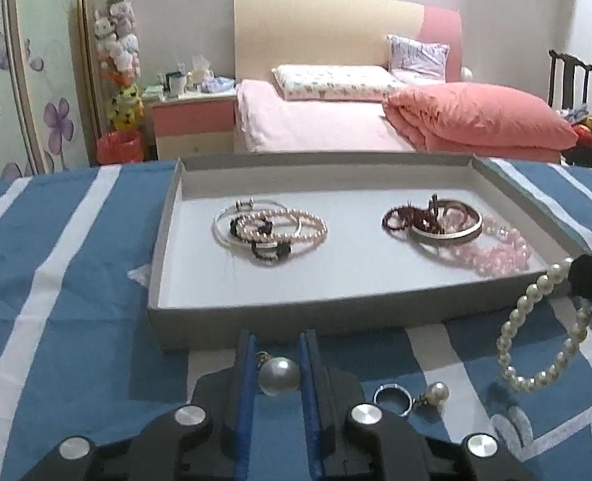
point-to-point distance the surface at (104,381)–the surface at (504,426): 21.8cm.
nearest pick (the surface at (229,26), the surface at (455,271)): The surface at (455,271).
the surface at (561,98) distance from viewpoint: 207.3cm.
distance between the surface at (455,271) and the surface at (229,26): 210.6cm.
the surface at (104,381)-the surface at (241,115) closer to camera: The surface at (104,381).
dist the surface at (241,115) to the surface at (90,279): 156.2cm.
larger camera distance the surface at (504,426) or the surface at (90,279): The surface at (90,279).
